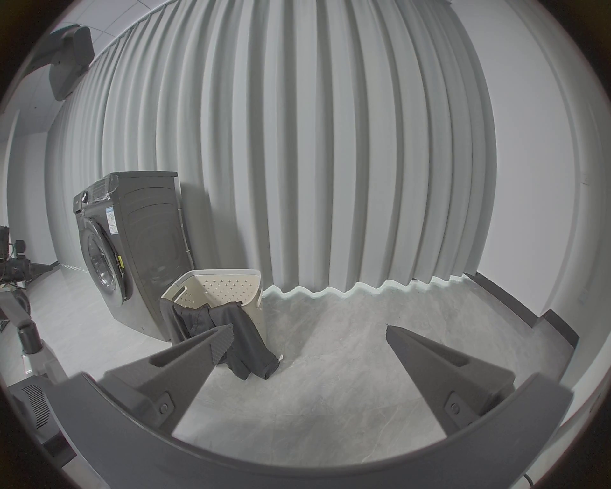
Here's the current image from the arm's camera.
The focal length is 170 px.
<question>The surface at (241, 189) is how far from the surface at (319, 387)? Reply in plain English.</question>
<answer>approx 105.1 centimetres</answer>
<question>Which is the more faraway one, the surface at (241, 189) or the surface at (270, 283)? Reply in plain English.</question>
<answer>The surface at (270, 283), it's more distant.</answer>
<question>Judging from the image, how far is the surface at (270, 283) from the surface at (230, 261)? Reply in plain English.</question>
<answer>It's about 31.5 centimetres.</answer>
